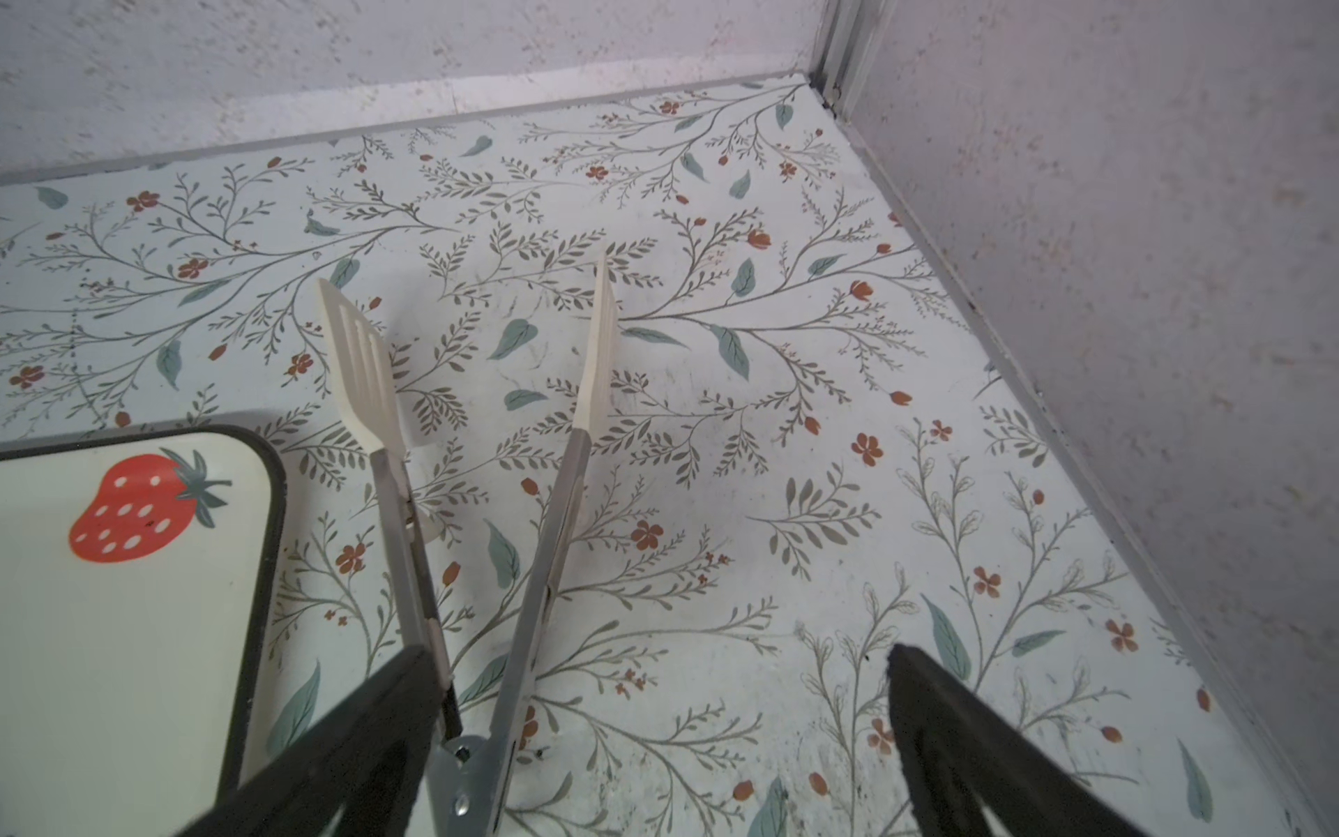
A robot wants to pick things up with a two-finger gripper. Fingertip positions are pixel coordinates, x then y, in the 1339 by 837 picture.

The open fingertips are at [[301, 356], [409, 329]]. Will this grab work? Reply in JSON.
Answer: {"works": false, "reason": "off_balance"}

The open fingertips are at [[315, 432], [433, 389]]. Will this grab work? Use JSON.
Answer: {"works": true}

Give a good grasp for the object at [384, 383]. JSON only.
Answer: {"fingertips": [[353, 476], [429, 444]]}

